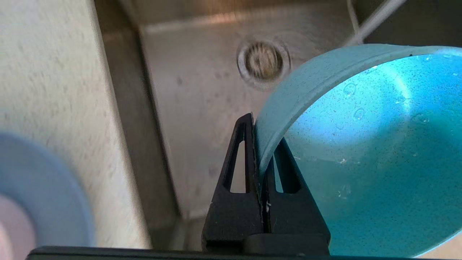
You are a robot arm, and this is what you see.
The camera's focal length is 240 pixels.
The drain strainer @ (x=264, y=60) is approximately 11.2 cm in width.
